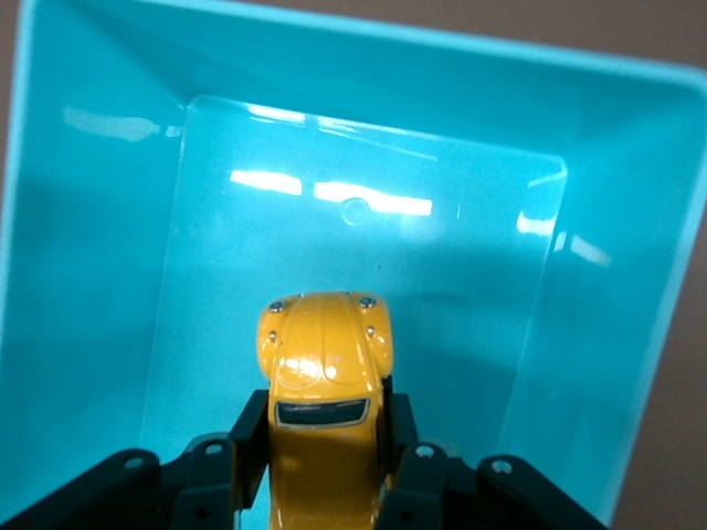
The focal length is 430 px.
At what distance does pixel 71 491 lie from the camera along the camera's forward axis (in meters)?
0.099

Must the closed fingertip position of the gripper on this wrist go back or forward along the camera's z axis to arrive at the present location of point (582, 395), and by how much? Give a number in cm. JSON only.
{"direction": "forward", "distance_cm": 2.1}

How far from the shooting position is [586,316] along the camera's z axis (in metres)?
0.193

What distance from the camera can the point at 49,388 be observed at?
0.644ft

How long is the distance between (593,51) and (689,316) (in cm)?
15.0

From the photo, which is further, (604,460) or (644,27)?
(644,27)

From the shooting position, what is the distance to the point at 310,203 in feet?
0.812

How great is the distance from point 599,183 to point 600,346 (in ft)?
0.247

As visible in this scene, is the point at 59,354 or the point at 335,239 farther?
the point at 335,239

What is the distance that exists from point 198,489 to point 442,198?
7.40 inches

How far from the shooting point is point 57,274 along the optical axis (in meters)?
0.190

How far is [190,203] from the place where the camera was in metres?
0.255

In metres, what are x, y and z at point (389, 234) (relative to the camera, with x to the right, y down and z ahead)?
(0.018, -0.020, 0.244)

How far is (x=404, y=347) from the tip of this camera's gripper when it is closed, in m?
0.093

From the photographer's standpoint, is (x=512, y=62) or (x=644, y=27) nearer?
(x=512, y=62)

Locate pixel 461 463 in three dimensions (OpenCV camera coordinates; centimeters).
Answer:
(2.9, 5.5, 12.1)

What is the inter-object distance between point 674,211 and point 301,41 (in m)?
0.147

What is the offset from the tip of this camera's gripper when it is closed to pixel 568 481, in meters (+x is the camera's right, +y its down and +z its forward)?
(0.103, 0.031, 0.021)

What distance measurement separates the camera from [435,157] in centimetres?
23.7

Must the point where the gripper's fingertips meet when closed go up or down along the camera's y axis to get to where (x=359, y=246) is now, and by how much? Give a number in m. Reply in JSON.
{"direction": "up", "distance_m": 0.075}

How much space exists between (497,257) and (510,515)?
0.159m

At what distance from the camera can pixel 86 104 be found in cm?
18.7

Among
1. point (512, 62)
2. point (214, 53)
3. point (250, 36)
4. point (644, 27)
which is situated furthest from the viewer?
point (644, 27)

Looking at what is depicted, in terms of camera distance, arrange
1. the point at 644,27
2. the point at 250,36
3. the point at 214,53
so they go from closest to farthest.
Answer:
the point at 250,36
the point at 214,53
the point at 644,27

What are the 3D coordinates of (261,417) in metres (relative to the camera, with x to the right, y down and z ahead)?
(-0.032, 0.049, 0.141)

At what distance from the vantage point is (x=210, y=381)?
0.264m

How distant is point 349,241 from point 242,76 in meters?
0.101
